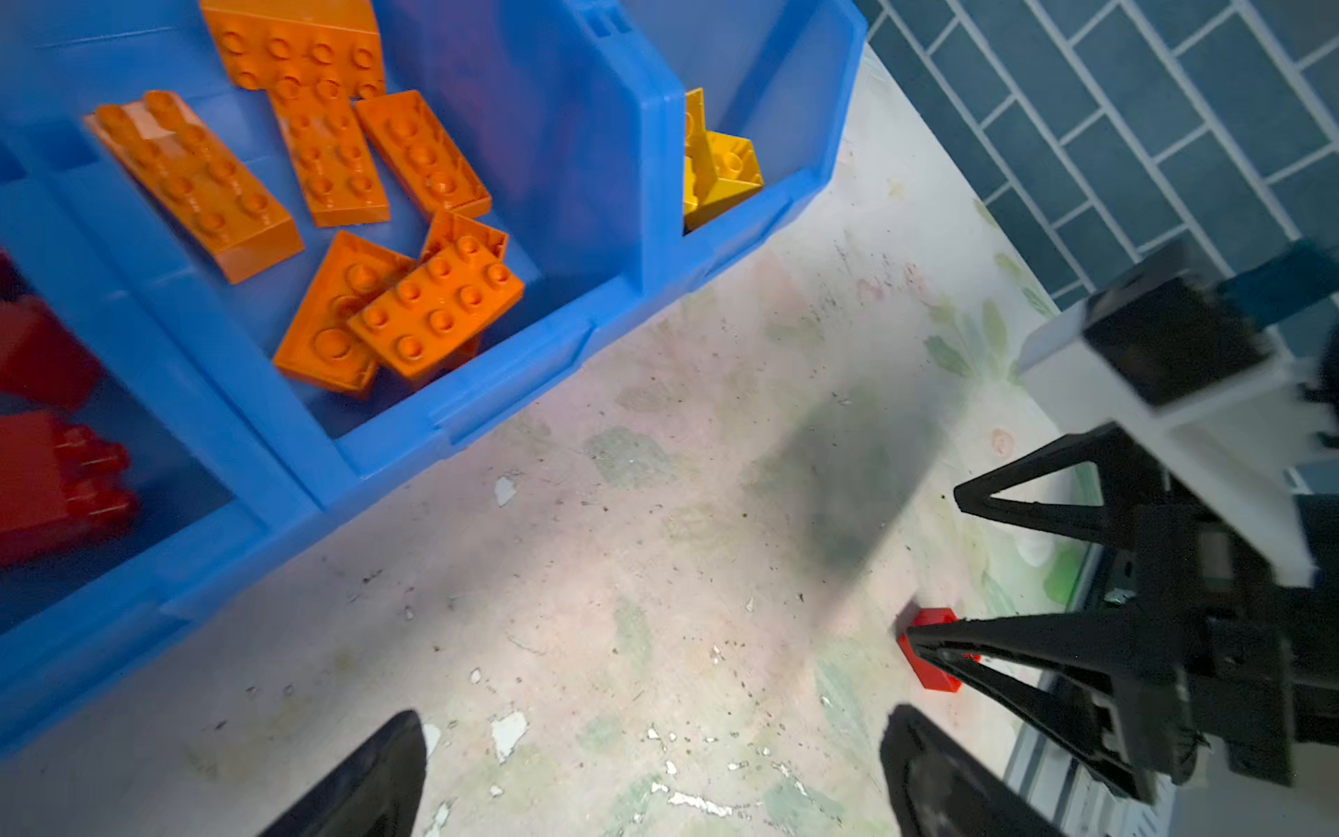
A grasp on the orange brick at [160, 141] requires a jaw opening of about 0.031m.
